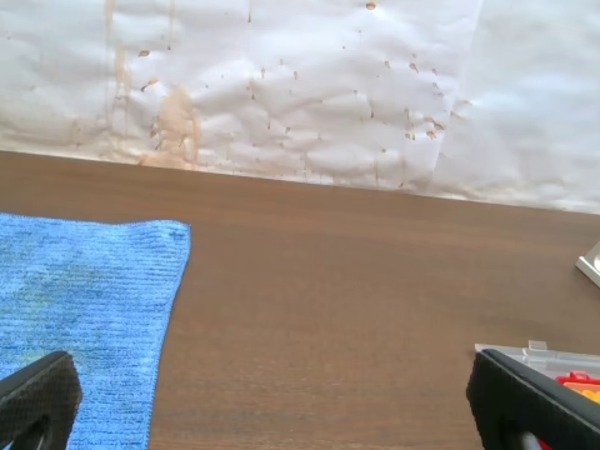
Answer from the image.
<question>Would moving the gripper 10 cm in its pointing direction leave it still before the cloth near [4, 288]? Yes or no?</question>
<answer>yes</answer>
<question>Determine whether the cloth near [4, 288] is positioned to the right of the gripper in the frame. Yes or no?</question>
<answer>no</answer>
